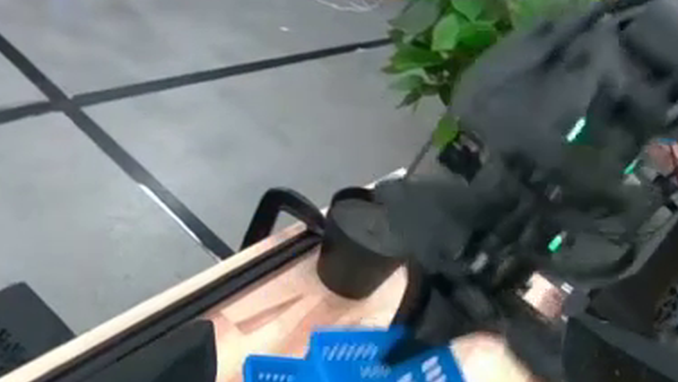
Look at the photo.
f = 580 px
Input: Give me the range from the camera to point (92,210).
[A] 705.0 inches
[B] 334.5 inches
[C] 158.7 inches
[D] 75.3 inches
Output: D
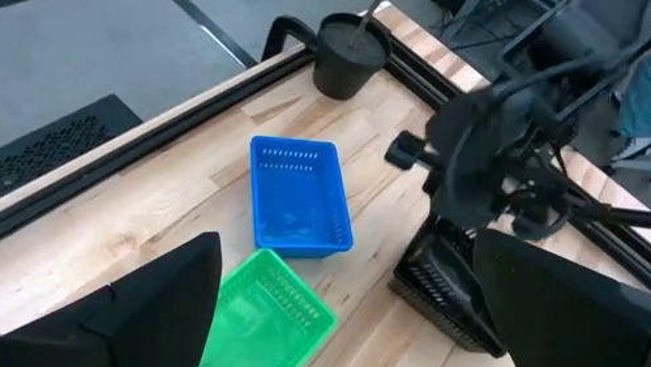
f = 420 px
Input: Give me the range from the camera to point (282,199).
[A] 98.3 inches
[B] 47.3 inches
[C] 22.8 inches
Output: C
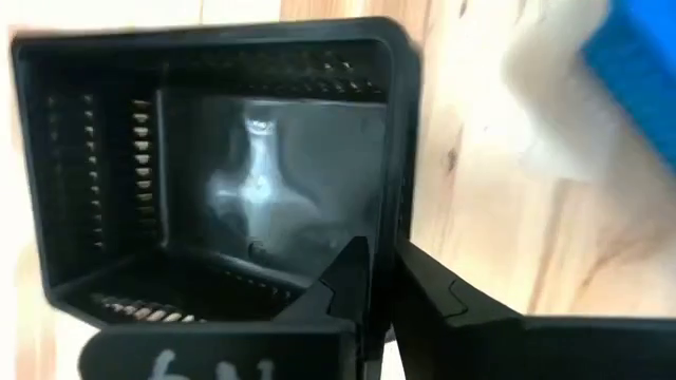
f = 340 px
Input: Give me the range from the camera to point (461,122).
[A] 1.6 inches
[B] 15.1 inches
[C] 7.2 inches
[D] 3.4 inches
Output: C
